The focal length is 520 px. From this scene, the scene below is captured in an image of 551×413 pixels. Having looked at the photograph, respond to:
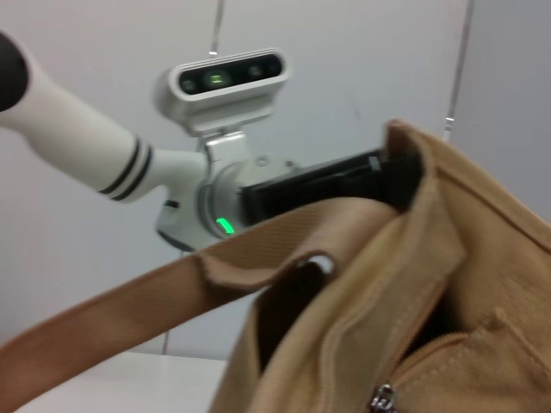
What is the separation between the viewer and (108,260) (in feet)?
2.540

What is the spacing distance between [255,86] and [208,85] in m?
0.031

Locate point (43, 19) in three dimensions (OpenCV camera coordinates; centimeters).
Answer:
(-32.3, -25.6, 71.5)

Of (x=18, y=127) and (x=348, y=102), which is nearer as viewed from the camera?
(x=18, y=127)

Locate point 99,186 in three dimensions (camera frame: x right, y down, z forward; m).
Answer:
(-0.149, -0.018, 0.429)

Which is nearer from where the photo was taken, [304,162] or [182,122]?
[182,122]

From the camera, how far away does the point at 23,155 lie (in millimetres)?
727

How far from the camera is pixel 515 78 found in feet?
2.571

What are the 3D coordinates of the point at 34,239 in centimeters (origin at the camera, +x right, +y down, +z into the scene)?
(-34.8, 4.5, 74.3)

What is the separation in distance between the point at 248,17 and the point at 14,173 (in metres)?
0.403

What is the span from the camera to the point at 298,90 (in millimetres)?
824

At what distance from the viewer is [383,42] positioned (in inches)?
33.76

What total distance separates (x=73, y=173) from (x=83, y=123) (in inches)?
1.68

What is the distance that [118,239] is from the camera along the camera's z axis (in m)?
0.774

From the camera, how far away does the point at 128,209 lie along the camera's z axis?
77.4cm

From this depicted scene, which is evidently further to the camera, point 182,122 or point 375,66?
point 375,66

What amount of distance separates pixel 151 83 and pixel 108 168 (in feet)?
1.244

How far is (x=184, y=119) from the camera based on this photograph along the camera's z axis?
0.347 meters

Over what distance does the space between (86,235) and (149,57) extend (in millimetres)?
274

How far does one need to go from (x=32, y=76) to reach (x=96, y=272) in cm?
44.6

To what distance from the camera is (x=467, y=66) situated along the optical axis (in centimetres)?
89.1
